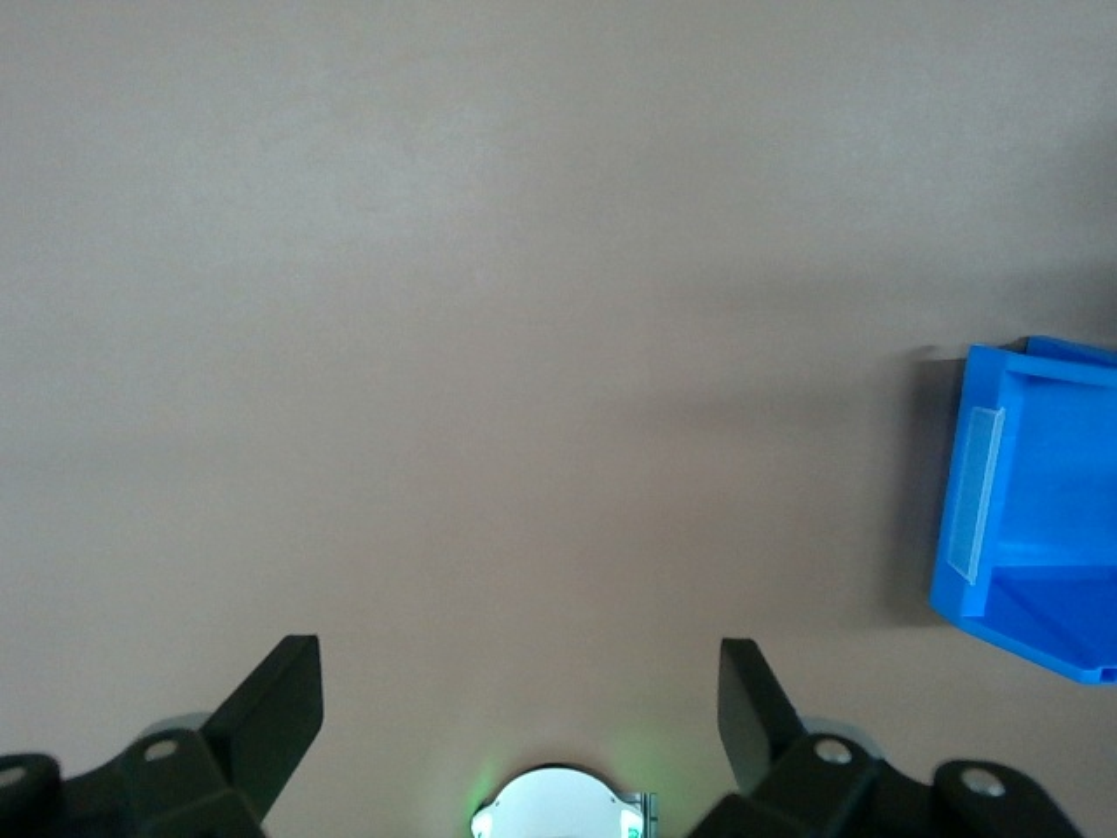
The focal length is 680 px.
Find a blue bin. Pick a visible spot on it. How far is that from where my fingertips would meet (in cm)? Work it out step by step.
Where the fingertips would meet: at (521, 682), depth ≈ 16.4 cm
Blue bin: at (1025, 566), depth ≈ 63.3 cm
Forward = object depth − fingertip depth = 63.3 − 16.4 = 46.9 cm
Right of the fingertips ≈ 44.6 cm
Down from the fingertips ≈ 7.0 cm
Total distance = √(forward² + right² + down²) = √(46.9² + 44.6² + 7.0²) = 65.1 cm
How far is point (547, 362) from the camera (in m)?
0.602
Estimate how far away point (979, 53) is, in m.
0.519
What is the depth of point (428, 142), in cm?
55.6
